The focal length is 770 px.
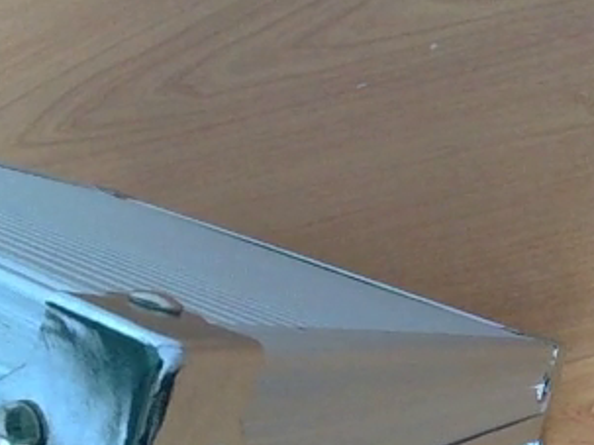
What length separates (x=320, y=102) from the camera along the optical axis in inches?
14.40

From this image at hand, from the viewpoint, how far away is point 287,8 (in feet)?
1.288

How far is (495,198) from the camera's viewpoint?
0.314m

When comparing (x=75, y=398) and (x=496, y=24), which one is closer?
(x=75, y=398)

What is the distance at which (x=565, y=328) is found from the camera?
28.5 centimetres

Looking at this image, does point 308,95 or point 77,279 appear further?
point 308,95

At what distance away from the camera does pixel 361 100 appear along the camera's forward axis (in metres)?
0.357

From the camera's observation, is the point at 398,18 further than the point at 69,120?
No

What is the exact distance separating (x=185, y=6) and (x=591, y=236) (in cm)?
24.5

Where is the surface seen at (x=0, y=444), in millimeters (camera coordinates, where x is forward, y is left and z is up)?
(76, 29, -22)

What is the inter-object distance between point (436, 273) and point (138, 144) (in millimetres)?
176

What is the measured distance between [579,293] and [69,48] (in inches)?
12.19

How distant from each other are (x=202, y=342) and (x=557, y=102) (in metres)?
0.277

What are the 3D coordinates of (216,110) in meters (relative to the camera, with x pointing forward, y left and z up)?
(0.390, 0.039, 0.054)

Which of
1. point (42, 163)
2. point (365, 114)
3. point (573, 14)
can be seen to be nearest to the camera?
point (573, 14)

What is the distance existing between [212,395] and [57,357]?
1.5cm

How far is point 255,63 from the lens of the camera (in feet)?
1.278

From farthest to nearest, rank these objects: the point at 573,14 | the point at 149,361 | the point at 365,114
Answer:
the point at 365,114, the point at 573,14, the point at 149,361

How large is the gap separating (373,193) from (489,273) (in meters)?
0.064

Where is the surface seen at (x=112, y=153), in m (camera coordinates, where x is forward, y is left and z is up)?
(0.410, 0.095, 0.035)

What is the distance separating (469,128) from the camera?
33.0 centimetres

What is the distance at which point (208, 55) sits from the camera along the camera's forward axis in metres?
0.404

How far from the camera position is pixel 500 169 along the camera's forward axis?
0.318m
